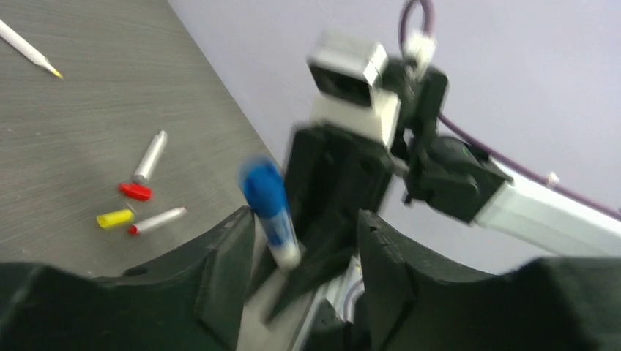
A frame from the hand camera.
to reach the blue cap at (265,194) do the jaws go right? -> No
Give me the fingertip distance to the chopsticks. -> I don't see any chopsticks in this image.
Forward gap along the approach axis between gripper tips and the yellow cap? -> Measured along the approach axis, the fingertips are short of the yellow cap by 9.1 cm.
Locate a red cap and estimate the distance from the camera (cm). -> (136,191), 35.2 cm
